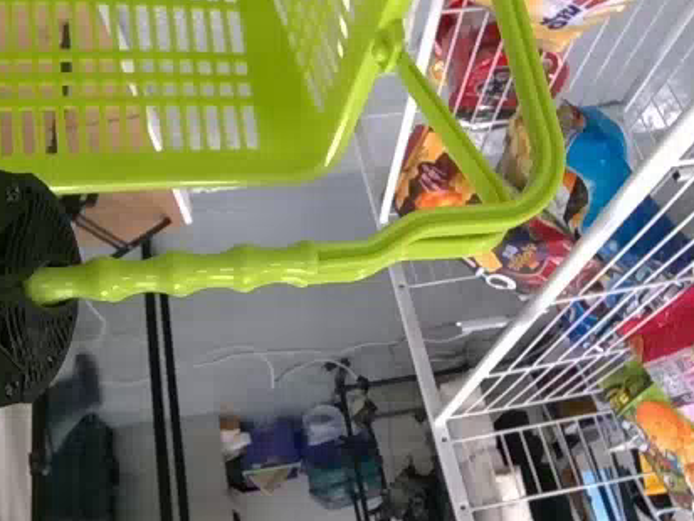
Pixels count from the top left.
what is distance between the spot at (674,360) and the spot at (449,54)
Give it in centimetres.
Taking depth into account, the spot at (674,360) and the spot at (449,54) are 36.4cm apart.
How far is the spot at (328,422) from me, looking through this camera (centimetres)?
The spot at (328,422) appears at a camera distance of 366.4cm.
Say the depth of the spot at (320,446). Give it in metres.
The estimated depth of the spot at (320,446) from the camera is 3.680m.
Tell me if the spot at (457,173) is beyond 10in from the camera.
yep
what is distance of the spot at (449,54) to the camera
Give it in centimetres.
The camera is separated from the spot at (449,54) by 68.9cm.
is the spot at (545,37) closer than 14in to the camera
nope
